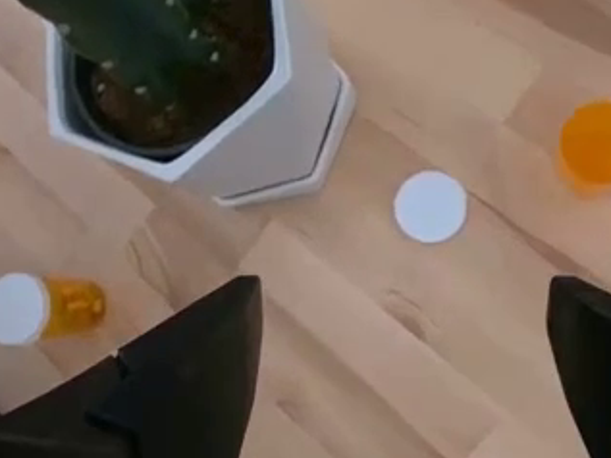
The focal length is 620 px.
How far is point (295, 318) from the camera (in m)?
0.408
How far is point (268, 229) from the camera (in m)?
0.422
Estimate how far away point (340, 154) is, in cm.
41.7
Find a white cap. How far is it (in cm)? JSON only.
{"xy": [18, 297], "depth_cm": 38.8}
